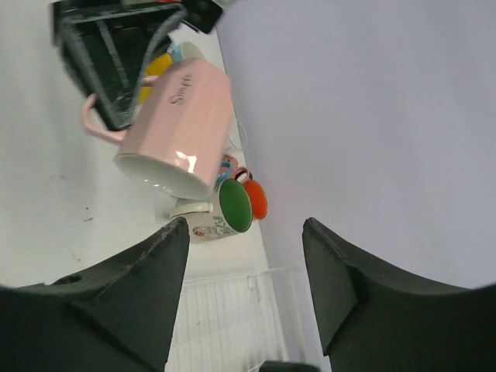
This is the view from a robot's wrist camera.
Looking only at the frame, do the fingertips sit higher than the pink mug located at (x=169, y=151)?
No.

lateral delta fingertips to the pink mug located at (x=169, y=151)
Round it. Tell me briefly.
I'd say 0.06 meters to the left.

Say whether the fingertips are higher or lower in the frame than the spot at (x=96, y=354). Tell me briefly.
In the frame, the fingertips appear higher than the spot at (x=96, y=354).

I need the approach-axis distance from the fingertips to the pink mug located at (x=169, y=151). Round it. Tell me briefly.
0.08 meters along the approach axis.

